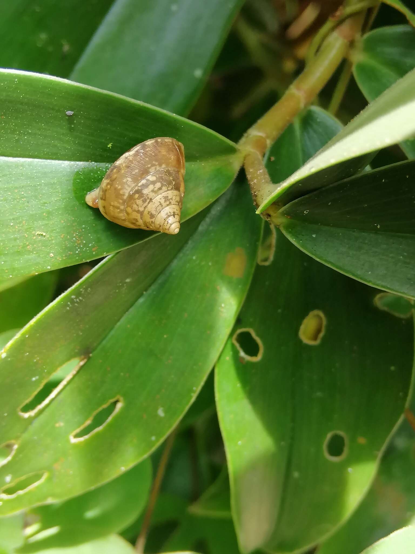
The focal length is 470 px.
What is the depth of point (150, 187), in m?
0.094
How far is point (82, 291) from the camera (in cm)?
9.7
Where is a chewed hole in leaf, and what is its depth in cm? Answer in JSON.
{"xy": [51, 387], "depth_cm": 11.8}
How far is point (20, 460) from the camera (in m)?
0.103
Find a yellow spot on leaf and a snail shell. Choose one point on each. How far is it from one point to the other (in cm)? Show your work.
Yellow spot on leaf: pixel (313, 327), depth ~ 11.1 cm
Snail shell: pixel (144, 187), depth ~ 9.6 cm
Difference in the image plane ~ 4.8 cm
Depth difference = 11.1 - 9.6 = 1.5 cm
Distance = sqrt(difference in the image plane**2 + depth difference**2) = sqrt(4.8**2 + 1.5**2) = 5.0 cm
